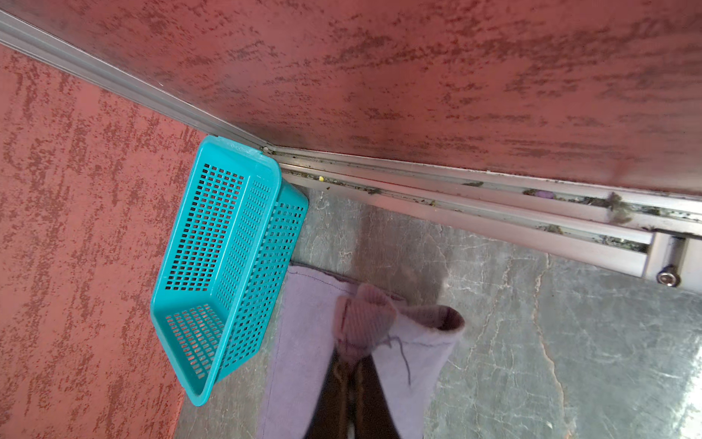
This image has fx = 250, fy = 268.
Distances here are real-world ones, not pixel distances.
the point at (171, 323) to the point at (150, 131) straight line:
33.4 centimeters
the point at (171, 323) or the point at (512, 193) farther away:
the point at (171, 323)
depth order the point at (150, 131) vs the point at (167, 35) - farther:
the point at (150, 131)
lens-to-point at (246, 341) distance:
41.3 centimeters
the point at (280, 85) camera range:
25.6 centimeters
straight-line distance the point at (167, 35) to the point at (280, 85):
10.2 centimeters
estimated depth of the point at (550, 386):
23.6 centimeters
